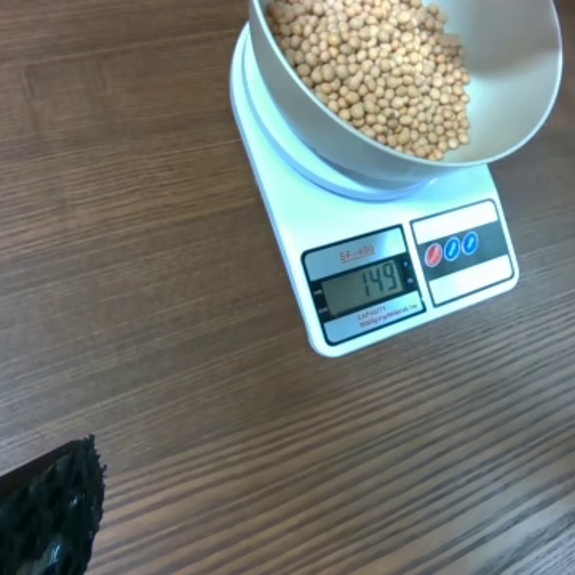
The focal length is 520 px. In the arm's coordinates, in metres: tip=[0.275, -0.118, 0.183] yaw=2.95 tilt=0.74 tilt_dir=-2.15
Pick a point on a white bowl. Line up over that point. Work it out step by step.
White bowl: pixel (507, 29)
Going straight down, the gripper lands at: (232, 425)
Gap right in the image ≈ 0.133 m
Gap up in the image ≈ 0.226 m
Image right, in the arm's axes = (cos(yaw), sin(yaw)) = (cos(2.95), sin(2.95)) = (-0.982, 0.190)
Image up, in the arm's axes = (-sin(yaw), cos(yaw)) = (-0.190, -0.982)
Move = gap right × image right + gap up × image up = 0.133 × (-0.982, 0.190) + 0.226 × (-0.190, -0.982) = (-0.174, -0.197) m
Target = tip + move = (0.275, -0.118) + (-0.174, -0.197) = (0.101, -0.315) m
Distance to move = √((-0.174)² + (-0.197)²) = 0.263 m
Lined up already (within 0.02 m)? 0.263 ≥ 0.02, so no
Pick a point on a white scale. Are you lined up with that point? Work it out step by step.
White scale: pixel (401, 261)
Going straight down, the gripper lands at: (232, 425)
Gap right in the image ≈ 0.091 m
Gap up in the image ≈ 0.096 m
Image right, in the arm's axes = (cos(yaw), sin(yaw)) = (cos(2.95), sin(2.95)) = (-0.982, 0.190)
Image up, in the arm's axes = (-sin(yaw), cos(yaw)) = (-0.190, -0.982)
Move = gap right × image right + gap up × image up = 0.091 × (-0.982, 0.190) + 0.096 × (-0.190, -0.982) = (-0.108, -0.077) m
Target = tip + move = (0.275, -0.118) + (-0.108, -0.077) = (0.167, -0.195) m
Distance to move = √((-0.108)² + (-0.077)²) = 0.133 m
Lined up (within 0.02 m)? 0.133 ≥ 0.02, so no
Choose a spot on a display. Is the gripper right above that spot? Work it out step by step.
Display: pixel (369, 285)
Going straight down, the gripper lands at: (232, 425)
Gap right in the image ≈ 0.071 m
Gap up in the image ≈ 0.080 m
Image right, in the arm's axes = (cos(yaw), sin(yaw)) = (cos(2.95), sin(2.95)) = (-0.982, 0.190)
Image up, in the arm's axes = (-sin(yaw), cos(yaw)) = (-0.190, -0.982)
Move = gap right × image right + gap up × image up = 0.071 × (-0.982, 0.190) + 0.080 × (-0.190, -0.982) = (-0.085, -0.065) m
Target = tip + move = (0.275, -0.118) + (-0.085, -0.065) = (0.190, -0.183) m
Distance to move = √((-0.085)² + (-0.065)²) = 0.107 m
Lined up (within 0.02 m)? 0.107 ≥ 0.02, so no
